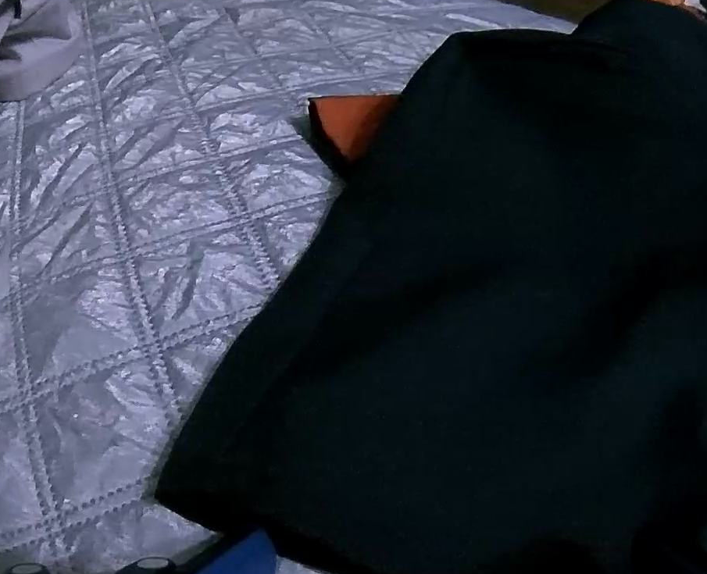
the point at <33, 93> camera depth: 12.2 in
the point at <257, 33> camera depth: 13.1 in
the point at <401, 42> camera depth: 12.5 in
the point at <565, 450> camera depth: 5.8 in
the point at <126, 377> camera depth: 6.9 in
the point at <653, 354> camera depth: 6.4 in
